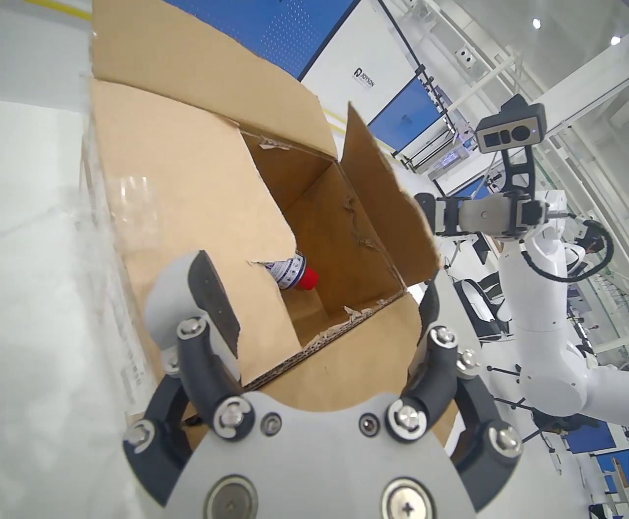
For this image, determine the depth of point 437,53. Use centimetres.
Answer: 505.8
quick check: point 339,41 or point 336,171 closer to cam?
Answer: point 336,171
Say the depth of point 101,161. Use centimetres.
Answer: 12.9
Point 95,53 and the red cap at pixel 308,280: which of them is farther from the lens?
Answer: red cap at pixel 308,280
Depth difference? point 534,83 vs. point 191,263. Use centimetres.
Answer: 479.2
How far is the red cap at pixel 308,280 from point 339,41? Use centimetres.
Answer: 255.9
